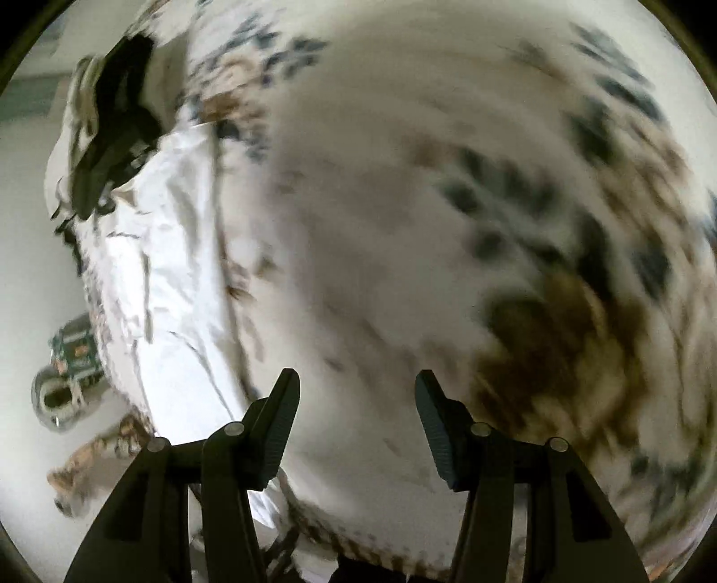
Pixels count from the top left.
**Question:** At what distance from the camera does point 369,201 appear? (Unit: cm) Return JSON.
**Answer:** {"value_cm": 17.1}

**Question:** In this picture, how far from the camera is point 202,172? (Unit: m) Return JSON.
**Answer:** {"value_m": 0.234}

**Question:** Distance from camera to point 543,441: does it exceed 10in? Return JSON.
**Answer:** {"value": false}

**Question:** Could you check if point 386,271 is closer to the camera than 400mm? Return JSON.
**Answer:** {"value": true}

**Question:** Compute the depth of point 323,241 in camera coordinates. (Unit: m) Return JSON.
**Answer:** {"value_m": 0.193}

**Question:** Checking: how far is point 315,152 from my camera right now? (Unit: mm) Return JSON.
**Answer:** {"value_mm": 180}

